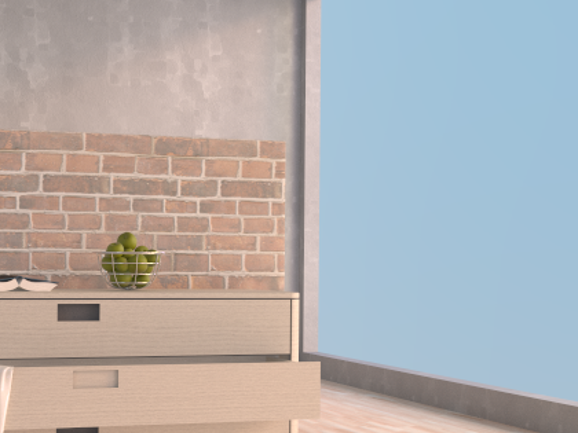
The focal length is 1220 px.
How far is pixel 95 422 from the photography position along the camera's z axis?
9.12ft

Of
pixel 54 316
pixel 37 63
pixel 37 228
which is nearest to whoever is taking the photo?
pixel 54 316

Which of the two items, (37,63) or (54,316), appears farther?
(37,63)

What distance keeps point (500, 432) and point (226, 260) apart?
1924 mm

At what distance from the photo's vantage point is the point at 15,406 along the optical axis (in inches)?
107

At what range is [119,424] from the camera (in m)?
2.80

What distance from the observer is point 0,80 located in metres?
6.99

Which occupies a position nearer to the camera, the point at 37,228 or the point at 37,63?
the point at 37,228

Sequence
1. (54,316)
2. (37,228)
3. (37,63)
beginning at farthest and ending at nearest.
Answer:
(37,63) > (37,228) > (54,316)

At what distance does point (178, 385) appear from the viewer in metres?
2.85

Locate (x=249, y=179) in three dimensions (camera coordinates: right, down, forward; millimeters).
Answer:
(-118, -110, 3639)

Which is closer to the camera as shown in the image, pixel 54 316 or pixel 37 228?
pixel 54 316

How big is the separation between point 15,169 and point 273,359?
0.90 m

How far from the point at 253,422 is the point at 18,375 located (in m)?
0.69

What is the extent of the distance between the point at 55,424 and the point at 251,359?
0.69 meters

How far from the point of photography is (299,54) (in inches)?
301

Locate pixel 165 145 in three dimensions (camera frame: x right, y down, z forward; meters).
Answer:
(-0.36, -0.21, 3.55)

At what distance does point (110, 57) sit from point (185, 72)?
462mm

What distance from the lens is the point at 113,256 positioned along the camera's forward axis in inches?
126

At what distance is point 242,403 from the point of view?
9.54 feet

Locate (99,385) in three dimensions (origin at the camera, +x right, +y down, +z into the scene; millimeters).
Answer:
(-438, 391, 2796)

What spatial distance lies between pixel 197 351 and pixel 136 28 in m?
4.49

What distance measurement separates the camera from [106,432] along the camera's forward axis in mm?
2999
